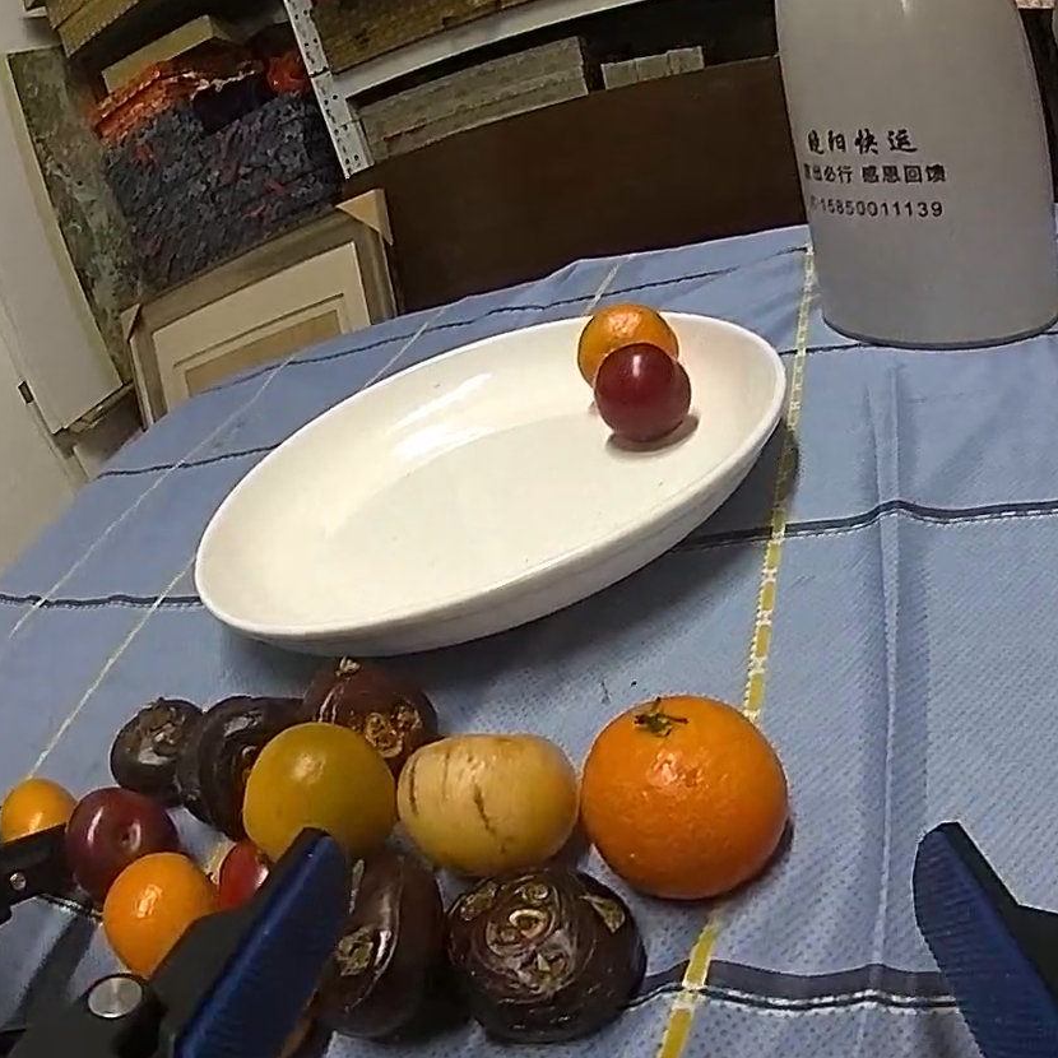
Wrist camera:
- Tearing strips off a print of this image starting at its bottom, which of the red fruit seen at (640,384) or the large orange seen at (682,787) is torn away first?
= the large orange
- With depth measured from the camera, does `depth(the red fruit seen at (640,384)) > depth(the large orange seen at (682,787))` hold?
= yes
- Pulled directly away from the camera, would the red fruit seen at (640,384) lead the way ahead of the large orange seen at (682,787)?
= yes
